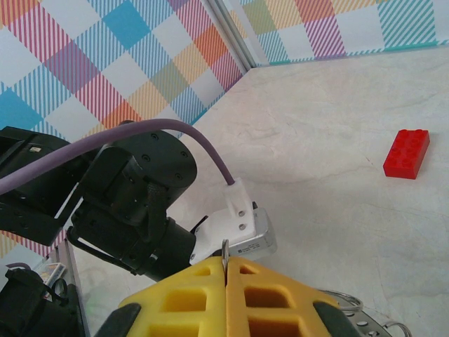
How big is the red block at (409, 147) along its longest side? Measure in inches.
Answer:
2.5 in
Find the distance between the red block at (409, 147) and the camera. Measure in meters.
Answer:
0.326 m
